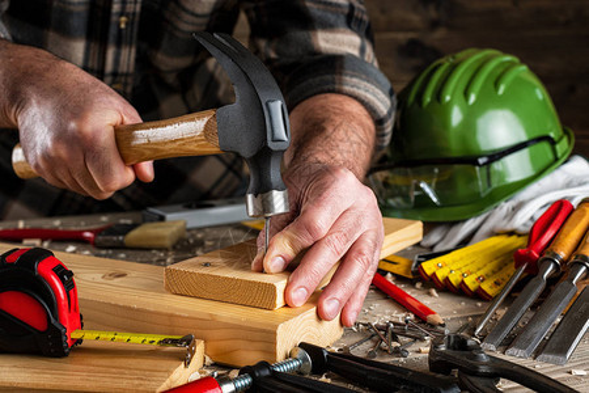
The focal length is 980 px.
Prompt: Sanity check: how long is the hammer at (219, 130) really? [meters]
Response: 0.255 meters

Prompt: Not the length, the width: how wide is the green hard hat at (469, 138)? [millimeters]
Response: 209 millimeters

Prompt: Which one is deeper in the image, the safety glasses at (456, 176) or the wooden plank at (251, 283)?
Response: The safety glasses

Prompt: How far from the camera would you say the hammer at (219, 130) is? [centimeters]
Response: 92.0 centimeters

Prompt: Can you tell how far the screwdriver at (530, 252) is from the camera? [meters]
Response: 1.032 meters

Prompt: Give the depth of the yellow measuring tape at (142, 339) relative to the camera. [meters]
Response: 0.864 meters

